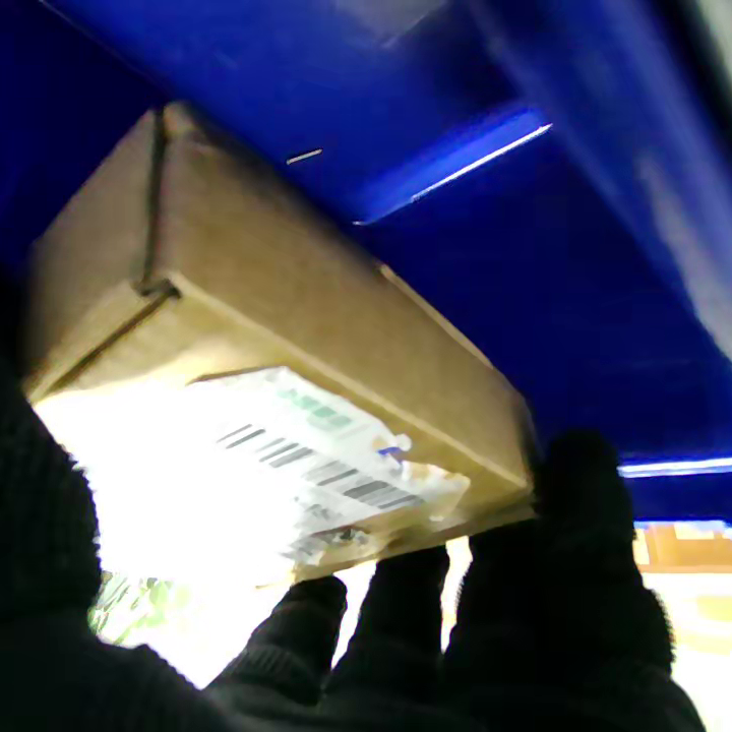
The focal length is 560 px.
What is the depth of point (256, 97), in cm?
20.4
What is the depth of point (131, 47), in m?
0.189
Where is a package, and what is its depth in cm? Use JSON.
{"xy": [288, 423], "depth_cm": 8.8}
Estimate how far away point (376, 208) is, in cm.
25.5
